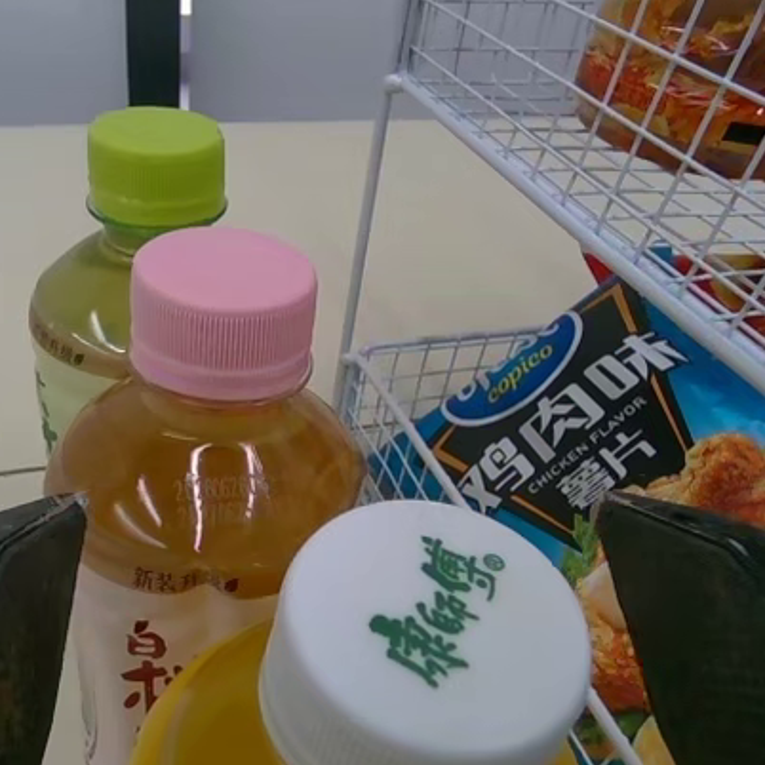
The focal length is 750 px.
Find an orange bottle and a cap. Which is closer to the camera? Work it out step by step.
Orange bottle: at (208, 465), depth ≈ 12.7 cm
Cap: at (427, 663), depth ≈ 6.5 cm
Comparison: 6.5 < 12.7
Answer: cap
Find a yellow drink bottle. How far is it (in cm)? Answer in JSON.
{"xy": [360, 750], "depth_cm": 6.2}
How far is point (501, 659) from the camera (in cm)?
6.6
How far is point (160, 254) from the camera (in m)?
0.12
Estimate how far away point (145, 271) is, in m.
0.12
